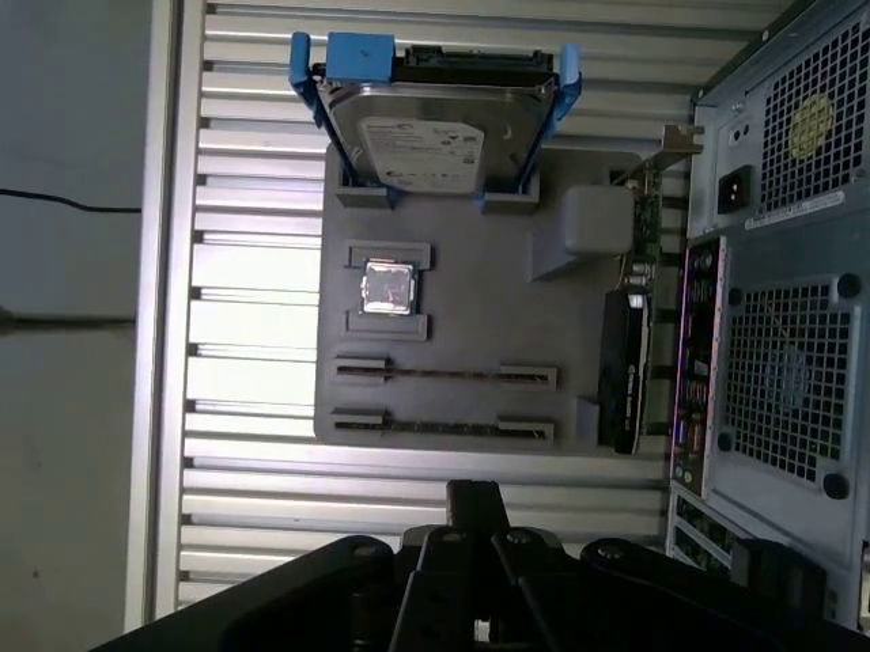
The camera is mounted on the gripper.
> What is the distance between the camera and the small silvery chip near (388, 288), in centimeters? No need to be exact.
I'd estimate 35 cm.
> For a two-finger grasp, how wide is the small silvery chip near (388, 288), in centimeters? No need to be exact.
4 cm or so.
